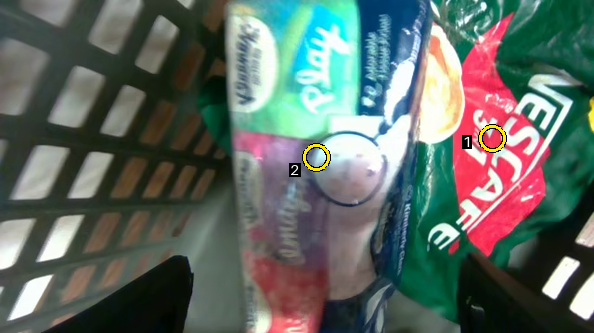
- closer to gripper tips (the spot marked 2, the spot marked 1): The spot marked 2.
